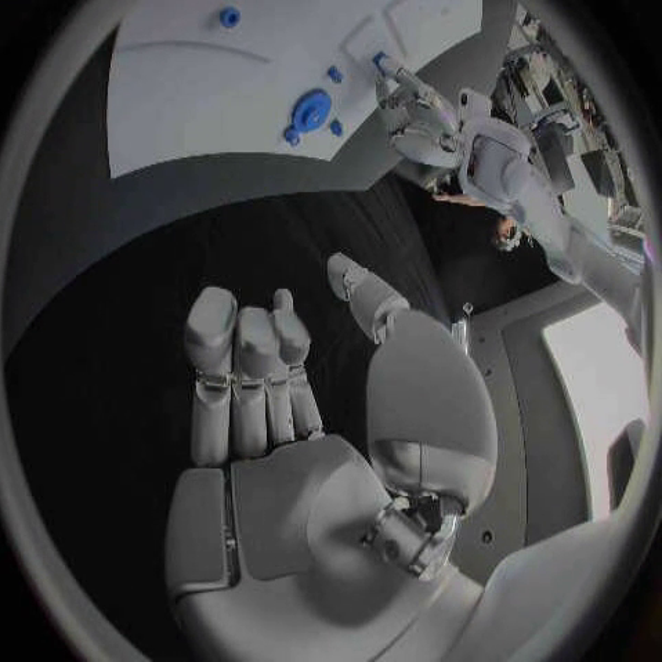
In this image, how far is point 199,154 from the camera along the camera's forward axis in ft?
0.48

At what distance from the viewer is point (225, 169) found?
20.1 cm

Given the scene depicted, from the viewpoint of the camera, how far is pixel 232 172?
0.22 metres

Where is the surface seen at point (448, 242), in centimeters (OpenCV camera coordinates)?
(191.6, -114.4, 257.5)

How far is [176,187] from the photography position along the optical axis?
15.8 cm

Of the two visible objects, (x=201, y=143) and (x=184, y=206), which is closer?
(x=201, y=143)

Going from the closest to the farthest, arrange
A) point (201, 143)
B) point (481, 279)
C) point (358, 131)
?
point (201, 143) < point (358, 131) < point (481, 279)

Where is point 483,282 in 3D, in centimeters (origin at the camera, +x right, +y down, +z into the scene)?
(260.6, -65.5, 255.6)

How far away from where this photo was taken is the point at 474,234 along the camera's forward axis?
7.616 feet

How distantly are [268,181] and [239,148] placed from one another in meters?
0.12

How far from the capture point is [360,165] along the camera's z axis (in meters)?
0.48

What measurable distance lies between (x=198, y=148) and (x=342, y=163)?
370 mm

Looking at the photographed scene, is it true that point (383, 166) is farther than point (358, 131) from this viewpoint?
Yes

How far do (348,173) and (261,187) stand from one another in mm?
310

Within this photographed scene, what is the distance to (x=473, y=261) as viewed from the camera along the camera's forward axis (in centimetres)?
250.4

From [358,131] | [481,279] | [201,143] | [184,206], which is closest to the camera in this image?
[201,143]

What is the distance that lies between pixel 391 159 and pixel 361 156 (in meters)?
0.23

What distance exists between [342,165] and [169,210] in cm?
41.1

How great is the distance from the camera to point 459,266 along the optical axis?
2.64 meters

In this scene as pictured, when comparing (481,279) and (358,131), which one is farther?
(481,279)

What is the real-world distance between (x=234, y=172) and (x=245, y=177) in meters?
0.03

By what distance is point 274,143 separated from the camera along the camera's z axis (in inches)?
8.47

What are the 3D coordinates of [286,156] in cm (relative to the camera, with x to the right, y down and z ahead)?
(-7.6, -24.5, 26.8)
